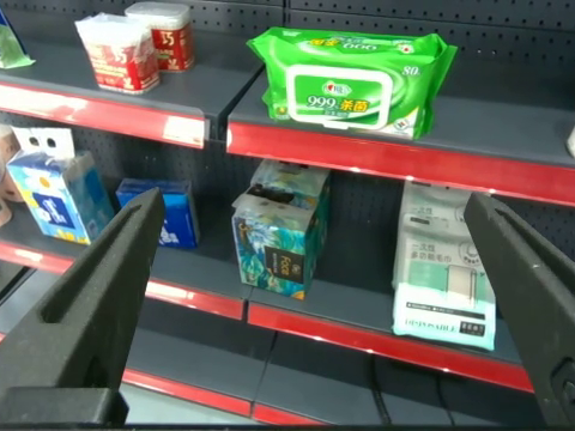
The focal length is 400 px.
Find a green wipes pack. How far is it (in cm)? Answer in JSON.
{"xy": [356, 82], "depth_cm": 41.8}
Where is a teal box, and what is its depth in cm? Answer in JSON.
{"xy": [58, 183], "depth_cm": 73.5}
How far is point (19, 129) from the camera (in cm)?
74.7
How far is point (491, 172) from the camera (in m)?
0.446
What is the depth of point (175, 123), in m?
0.503
